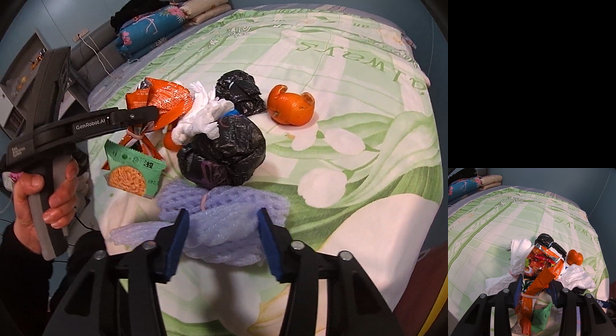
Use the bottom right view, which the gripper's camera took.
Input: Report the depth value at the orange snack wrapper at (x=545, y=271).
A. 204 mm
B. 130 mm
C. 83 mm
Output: C.
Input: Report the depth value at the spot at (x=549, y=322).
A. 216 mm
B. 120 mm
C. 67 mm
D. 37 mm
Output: B.
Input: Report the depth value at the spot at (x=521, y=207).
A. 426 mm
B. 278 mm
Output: A.
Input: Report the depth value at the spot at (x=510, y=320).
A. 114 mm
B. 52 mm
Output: A.
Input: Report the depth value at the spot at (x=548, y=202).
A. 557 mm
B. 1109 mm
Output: A.
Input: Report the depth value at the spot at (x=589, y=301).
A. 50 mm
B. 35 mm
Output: A.
